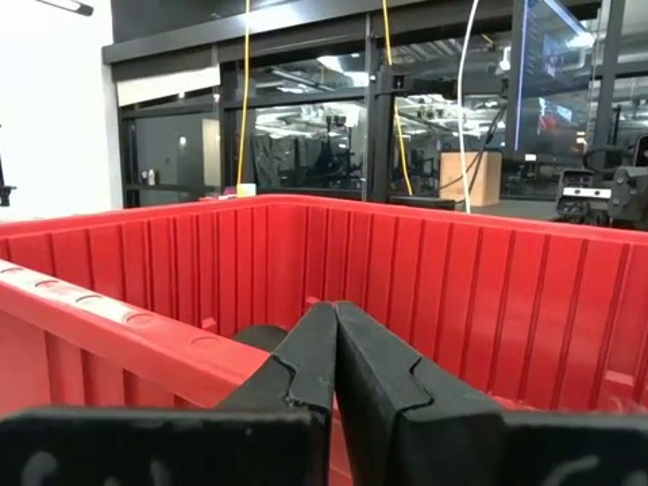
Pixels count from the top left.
The camera sees the spot at pixel (323, 83) at a depth of 4.342 m.
The real-world distance between the spot at pixel (605, 374) and the spot at pixel (107, 220) is approximately 0.504 m.
Between the spot at pixel (492, 185) and the spot at pixel (265, 382), the distance is 1.456 m.
The distance from the camera to the spot at pixel (492, 185) exceeds that to the spot at pixel (605, 374) by 0.956 m.
The camera sees the spot at pixel (259, 207) at a depth of 0.576 m.
Out of the spot at pixel (265, 382) and the spot at pixel (12, 137), closest to the camera is the spot at pixel (265, 382).
In this image, the depth of the spot at pixel (107, 220) is roughly 0.385 m.
Between the spot at pixel (259, 207) and the spot at pixel (12, 137), the distance is 4.965 m.
